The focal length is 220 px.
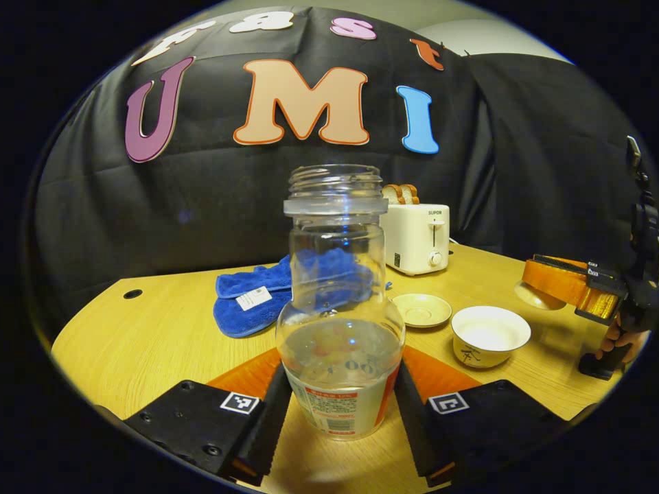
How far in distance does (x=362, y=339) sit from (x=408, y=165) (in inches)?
25.16

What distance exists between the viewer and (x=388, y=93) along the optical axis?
19.80 inches

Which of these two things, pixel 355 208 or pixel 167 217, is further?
pixel 167 217

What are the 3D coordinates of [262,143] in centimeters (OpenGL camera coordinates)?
(-15.5, 26.7, -43.2)

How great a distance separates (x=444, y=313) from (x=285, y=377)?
22.5cm

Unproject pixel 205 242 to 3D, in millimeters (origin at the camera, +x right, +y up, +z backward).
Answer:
(-295, 13, -463)

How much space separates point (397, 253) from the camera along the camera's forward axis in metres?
0.425

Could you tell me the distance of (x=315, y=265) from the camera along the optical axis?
81mm

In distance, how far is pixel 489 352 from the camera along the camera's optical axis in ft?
0.418

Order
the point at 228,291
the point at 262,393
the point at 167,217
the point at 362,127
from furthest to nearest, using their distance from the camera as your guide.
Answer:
the point at 362,127 → the point at 167,217 → the point at 228,291 → the point at 262,393

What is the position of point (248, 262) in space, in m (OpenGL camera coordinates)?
(-0.199, -0.042, -0.514)

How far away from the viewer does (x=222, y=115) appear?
37.8cm

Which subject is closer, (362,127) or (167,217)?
(167,217)

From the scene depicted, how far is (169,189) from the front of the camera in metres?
0.387

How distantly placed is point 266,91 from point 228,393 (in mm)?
605

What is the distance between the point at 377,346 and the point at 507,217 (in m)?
1.033

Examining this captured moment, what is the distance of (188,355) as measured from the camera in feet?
0.615

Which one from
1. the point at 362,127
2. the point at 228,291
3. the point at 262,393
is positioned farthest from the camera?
the point at 362,127

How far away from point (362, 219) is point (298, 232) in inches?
0.95

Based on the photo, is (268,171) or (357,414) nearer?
(357,414)

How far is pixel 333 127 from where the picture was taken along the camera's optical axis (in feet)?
1.565

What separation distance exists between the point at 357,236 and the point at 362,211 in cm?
1.0

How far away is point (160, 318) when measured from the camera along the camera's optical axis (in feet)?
0.846
